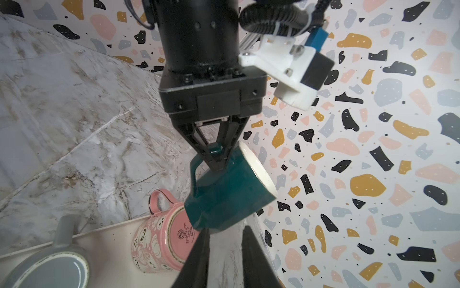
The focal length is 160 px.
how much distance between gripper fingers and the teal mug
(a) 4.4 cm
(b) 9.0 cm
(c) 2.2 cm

b

